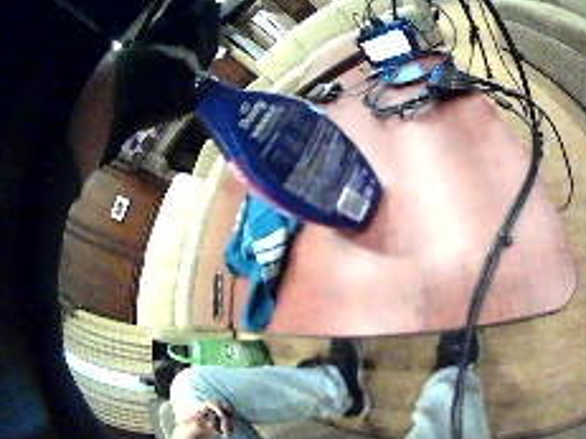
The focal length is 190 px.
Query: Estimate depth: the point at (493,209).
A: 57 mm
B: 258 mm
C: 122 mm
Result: C
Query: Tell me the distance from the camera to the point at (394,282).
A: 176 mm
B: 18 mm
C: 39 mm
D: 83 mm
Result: A
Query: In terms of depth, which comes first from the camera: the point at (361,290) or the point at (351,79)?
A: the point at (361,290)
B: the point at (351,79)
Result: A
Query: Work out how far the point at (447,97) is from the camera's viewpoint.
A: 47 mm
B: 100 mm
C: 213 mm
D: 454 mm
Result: C
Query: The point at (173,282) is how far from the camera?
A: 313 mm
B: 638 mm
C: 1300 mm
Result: C
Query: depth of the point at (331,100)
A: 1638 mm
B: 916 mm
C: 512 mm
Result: C
